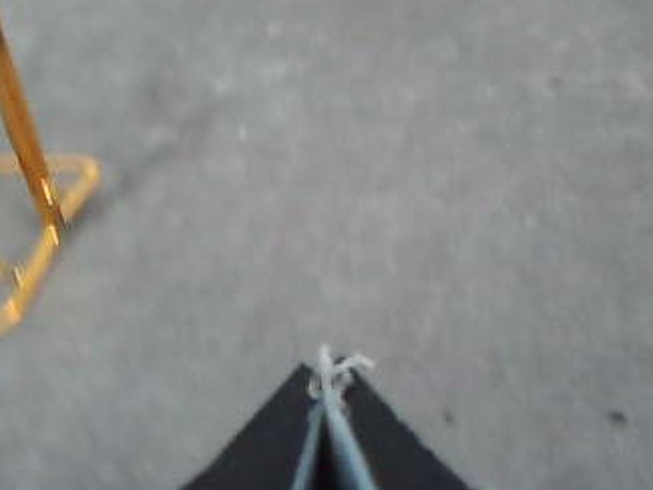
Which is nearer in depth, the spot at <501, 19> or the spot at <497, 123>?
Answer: The spot at <497, 123>.
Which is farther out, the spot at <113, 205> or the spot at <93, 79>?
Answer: The spot at <93, 79>.
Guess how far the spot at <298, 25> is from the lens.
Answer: About 58 centimetres.
